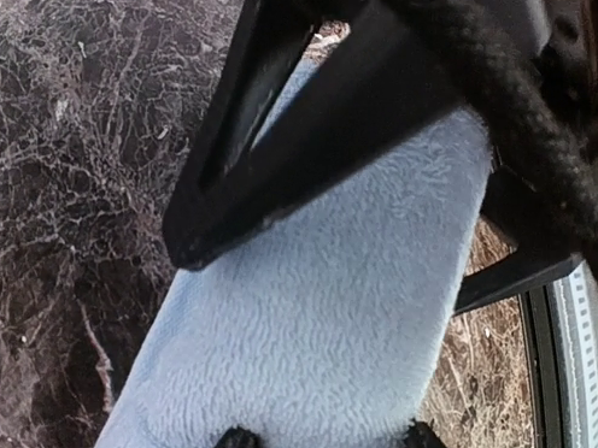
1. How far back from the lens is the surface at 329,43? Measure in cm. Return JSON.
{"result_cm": 21.4}
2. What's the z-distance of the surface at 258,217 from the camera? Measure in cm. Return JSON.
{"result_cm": 6.9}
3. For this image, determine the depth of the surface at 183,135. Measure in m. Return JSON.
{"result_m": 0.152}
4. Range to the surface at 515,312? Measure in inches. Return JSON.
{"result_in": 9.1}
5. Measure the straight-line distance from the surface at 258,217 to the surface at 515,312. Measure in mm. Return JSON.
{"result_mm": 224}
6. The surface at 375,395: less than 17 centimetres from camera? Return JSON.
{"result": true}
